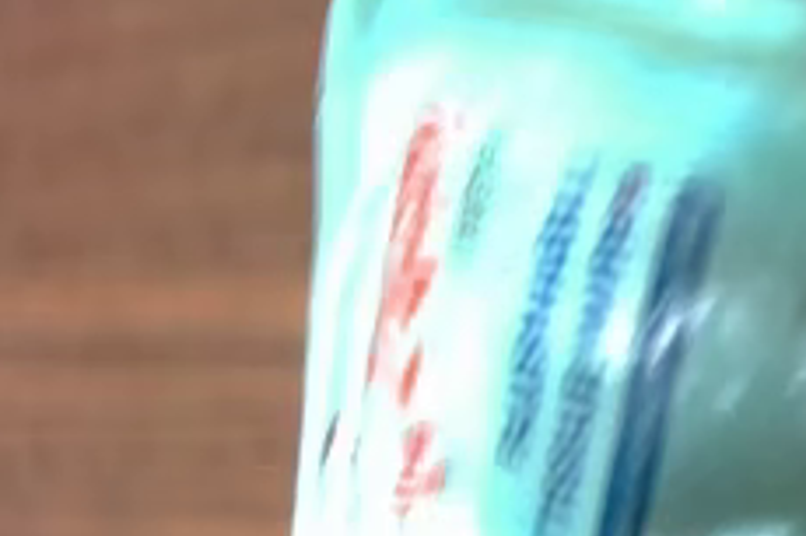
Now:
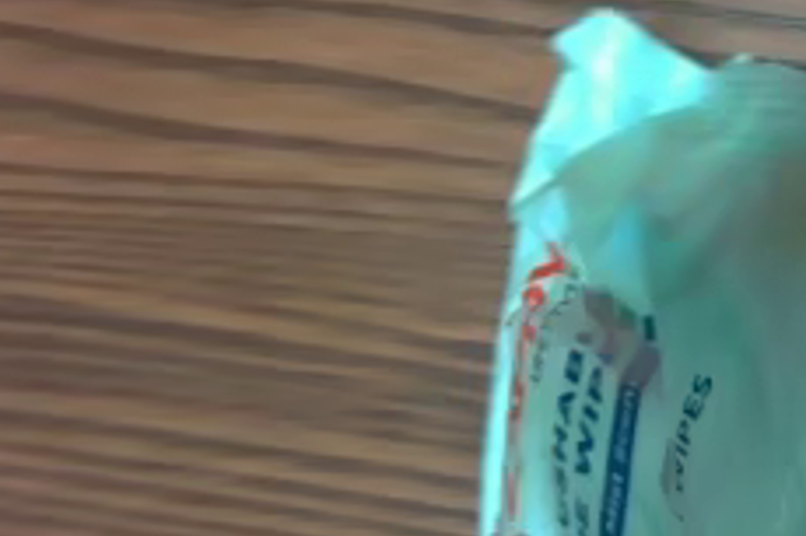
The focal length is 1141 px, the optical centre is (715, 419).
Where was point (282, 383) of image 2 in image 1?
out of view
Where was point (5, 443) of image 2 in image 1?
out of view
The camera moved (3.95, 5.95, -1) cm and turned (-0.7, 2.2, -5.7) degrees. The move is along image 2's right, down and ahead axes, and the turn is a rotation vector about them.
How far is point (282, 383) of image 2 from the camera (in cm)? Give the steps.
Same point in image 1: out of view, so can't triangulate
Depth by eye ≈ 16.4 cm
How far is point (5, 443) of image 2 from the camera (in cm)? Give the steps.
Same point in image 1: out of view, so can't triangulate
Depth by eye ≈ 17.3 cm
